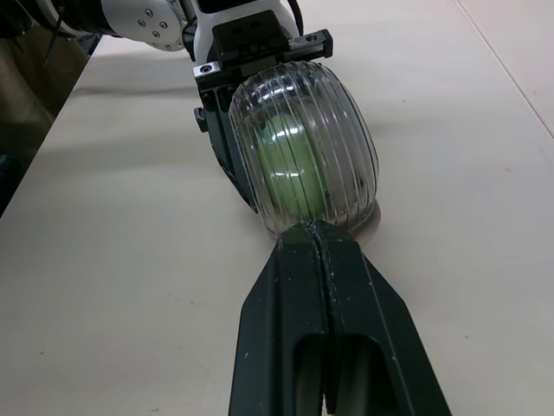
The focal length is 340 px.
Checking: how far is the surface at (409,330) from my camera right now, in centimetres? 6.1 centimetres
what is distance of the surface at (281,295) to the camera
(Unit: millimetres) 64 millimetres
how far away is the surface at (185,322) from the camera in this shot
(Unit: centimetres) 16.9 centimetres
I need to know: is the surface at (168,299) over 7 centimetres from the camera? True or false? true
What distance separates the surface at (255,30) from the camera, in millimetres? 179 millimetres
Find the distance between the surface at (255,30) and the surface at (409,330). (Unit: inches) 6.7 inches
